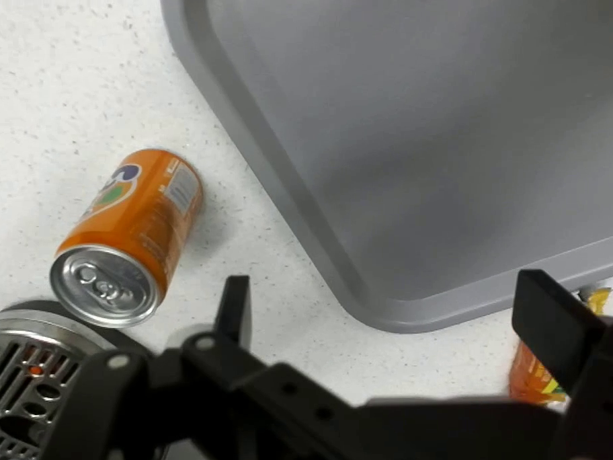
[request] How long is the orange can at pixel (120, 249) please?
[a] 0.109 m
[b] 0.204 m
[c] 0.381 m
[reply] a
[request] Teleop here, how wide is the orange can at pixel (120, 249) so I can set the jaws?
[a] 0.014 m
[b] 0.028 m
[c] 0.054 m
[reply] c
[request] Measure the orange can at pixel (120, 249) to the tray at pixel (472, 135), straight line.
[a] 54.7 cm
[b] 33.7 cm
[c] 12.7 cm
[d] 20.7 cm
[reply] d
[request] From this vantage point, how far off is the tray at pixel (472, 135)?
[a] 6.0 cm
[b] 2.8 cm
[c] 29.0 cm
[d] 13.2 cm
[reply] c
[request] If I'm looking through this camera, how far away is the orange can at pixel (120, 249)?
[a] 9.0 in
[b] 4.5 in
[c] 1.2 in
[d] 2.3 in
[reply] a
